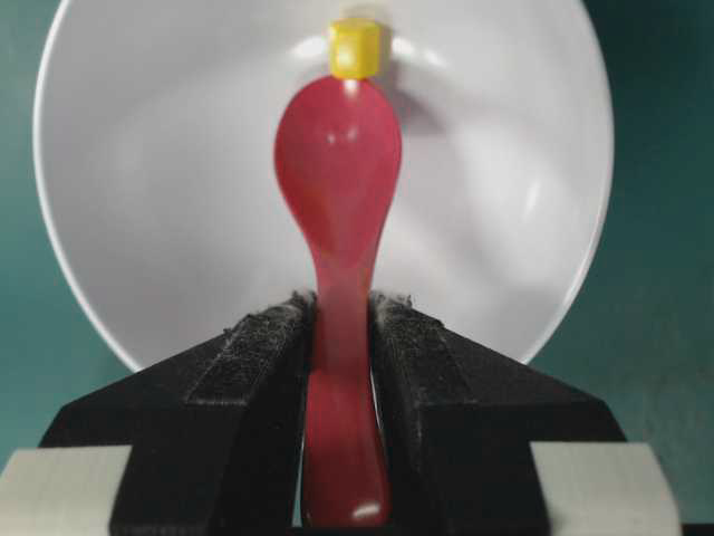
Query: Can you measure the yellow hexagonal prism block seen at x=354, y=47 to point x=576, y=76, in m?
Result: 0.056 m
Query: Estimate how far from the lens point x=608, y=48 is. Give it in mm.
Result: 223 mm
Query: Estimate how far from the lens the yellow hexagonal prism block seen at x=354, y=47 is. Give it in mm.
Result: 188 mm
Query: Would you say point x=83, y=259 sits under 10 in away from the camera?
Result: yes
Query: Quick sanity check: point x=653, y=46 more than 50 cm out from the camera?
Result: no
